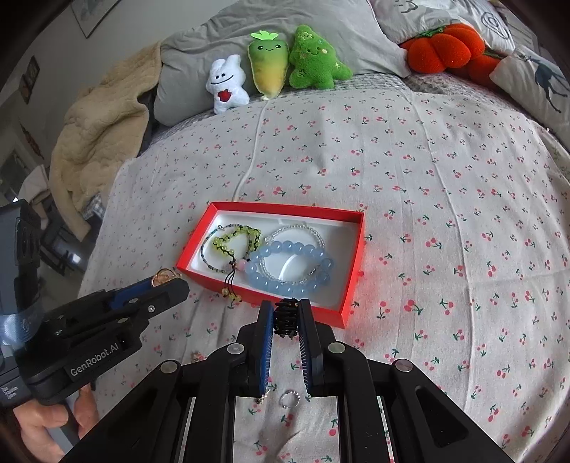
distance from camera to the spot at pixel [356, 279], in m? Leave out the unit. 0.192
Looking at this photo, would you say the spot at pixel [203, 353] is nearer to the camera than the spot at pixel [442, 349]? no
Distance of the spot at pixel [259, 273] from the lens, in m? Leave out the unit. 0.204
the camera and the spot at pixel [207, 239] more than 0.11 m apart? yes
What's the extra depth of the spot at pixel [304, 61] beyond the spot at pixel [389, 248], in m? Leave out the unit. 0.184
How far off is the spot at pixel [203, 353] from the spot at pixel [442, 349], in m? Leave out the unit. 0.245
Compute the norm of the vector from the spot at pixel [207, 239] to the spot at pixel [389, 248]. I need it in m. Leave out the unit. 0.205
